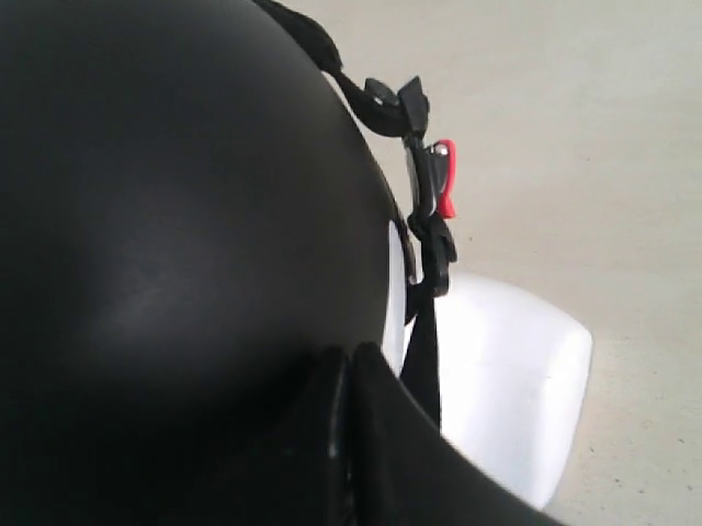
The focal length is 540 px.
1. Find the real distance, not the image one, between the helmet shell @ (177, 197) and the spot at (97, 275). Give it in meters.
That's roughly 0.020m.
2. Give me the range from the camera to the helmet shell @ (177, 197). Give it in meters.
I'd say 0.099m.
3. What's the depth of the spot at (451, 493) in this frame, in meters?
Maybe 0.066m.
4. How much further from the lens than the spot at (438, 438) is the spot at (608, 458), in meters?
It's 0.244m deeper.
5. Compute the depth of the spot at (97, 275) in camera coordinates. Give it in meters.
Depth: 0.087m.
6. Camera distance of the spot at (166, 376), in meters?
That's 0.092m.
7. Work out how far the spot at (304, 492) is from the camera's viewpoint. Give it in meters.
Roughly 0.066m.
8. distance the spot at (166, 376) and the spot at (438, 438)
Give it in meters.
Close to 0.046m.
